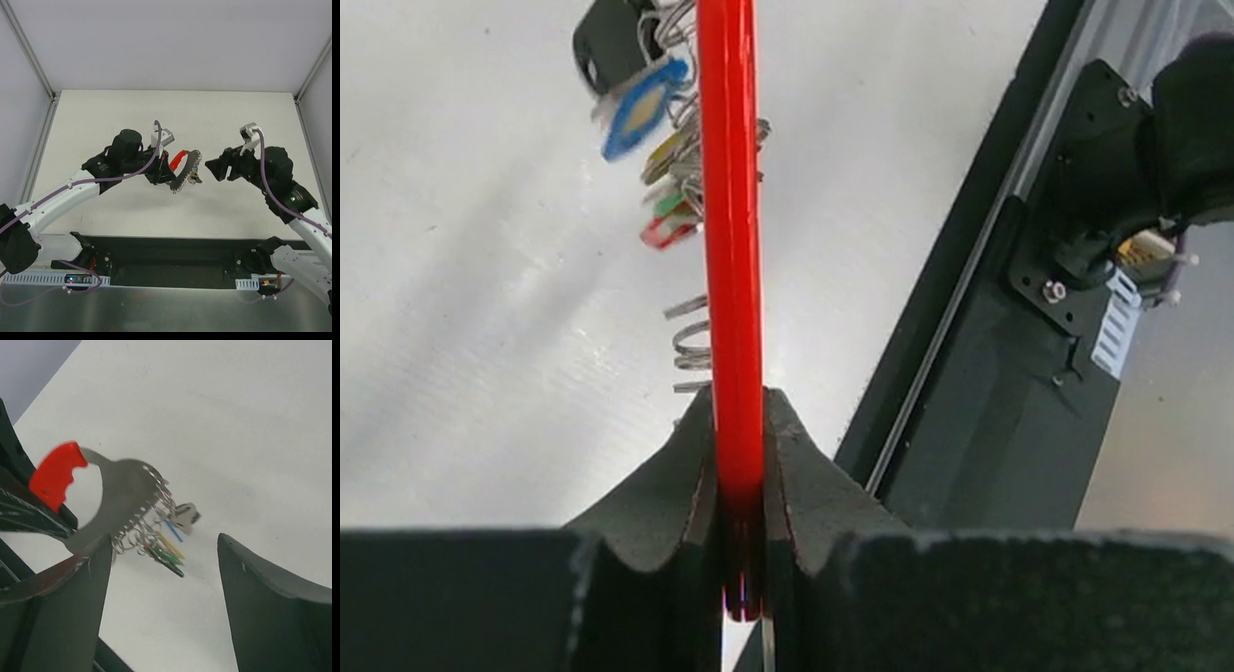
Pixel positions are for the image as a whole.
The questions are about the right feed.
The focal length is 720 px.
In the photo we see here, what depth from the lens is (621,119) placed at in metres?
0.176

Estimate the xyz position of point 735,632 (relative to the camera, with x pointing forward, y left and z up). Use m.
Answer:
(0.349, 0.025, -0.143)

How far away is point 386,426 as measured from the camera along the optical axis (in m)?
0.286

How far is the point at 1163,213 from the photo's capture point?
420 millimetres

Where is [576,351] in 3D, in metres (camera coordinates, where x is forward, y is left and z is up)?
(0.325, 0.096, -0.007)

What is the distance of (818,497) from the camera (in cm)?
8.9

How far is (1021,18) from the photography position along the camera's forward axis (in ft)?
1.603

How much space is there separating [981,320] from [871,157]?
0.117m

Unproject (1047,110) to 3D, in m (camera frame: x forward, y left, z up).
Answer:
(0.484, -0.174, 0.150)

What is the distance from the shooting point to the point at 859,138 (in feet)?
1.355

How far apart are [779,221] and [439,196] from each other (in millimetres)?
166

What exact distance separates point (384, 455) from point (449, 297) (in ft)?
0.229

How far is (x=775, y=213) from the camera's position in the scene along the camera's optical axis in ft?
1.252

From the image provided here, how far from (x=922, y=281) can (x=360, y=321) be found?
29.1 cm

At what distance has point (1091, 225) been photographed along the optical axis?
462 mm

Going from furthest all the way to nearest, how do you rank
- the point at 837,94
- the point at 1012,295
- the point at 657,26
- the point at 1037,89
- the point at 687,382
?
1. the point at 1037,89
2. the point at 1012,295
3. the point at 837,94
4. the point at 687,382
5. the point at 657,26

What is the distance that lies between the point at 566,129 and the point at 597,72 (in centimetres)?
17.3

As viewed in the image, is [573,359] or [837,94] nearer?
[573,359]

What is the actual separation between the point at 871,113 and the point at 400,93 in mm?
248

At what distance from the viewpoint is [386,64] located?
300 millimetres

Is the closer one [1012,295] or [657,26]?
[657,26]

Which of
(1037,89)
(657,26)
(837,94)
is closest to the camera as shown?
(657,26)

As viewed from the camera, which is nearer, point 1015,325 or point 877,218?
point 877,218
